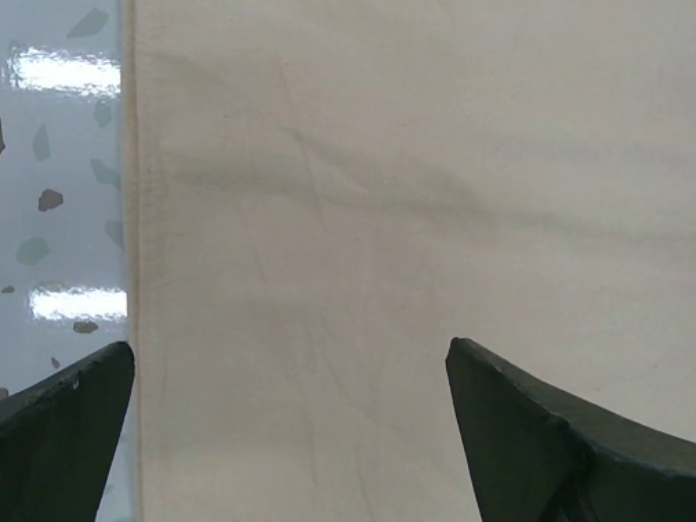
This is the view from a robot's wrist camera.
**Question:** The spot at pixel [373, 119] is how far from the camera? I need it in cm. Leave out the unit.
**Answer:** 24.8

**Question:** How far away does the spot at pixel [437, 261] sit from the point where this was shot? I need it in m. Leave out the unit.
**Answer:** 0.269

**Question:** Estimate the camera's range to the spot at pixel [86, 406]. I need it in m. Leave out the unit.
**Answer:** 0.113

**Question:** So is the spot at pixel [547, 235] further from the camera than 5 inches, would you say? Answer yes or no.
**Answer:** yes

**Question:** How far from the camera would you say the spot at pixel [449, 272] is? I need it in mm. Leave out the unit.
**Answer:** 272

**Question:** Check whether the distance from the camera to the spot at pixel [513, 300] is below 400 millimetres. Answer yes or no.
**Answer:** yes

